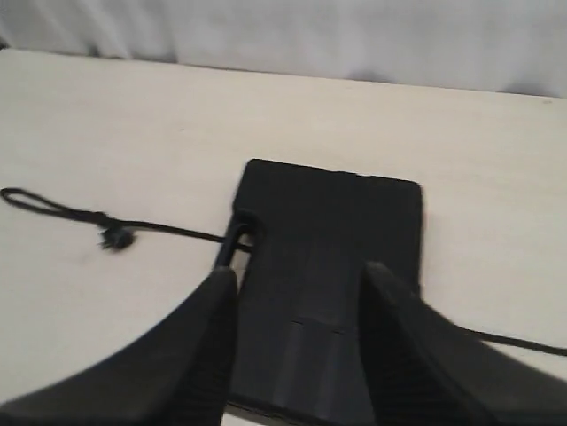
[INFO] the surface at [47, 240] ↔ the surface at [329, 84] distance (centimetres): 46
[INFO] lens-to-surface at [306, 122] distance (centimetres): 64
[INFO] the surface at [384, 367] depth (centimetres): 9
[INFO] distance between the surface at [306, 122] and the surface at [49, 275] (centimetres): 39
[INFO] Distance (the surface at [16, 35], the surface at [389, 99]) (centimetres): 67
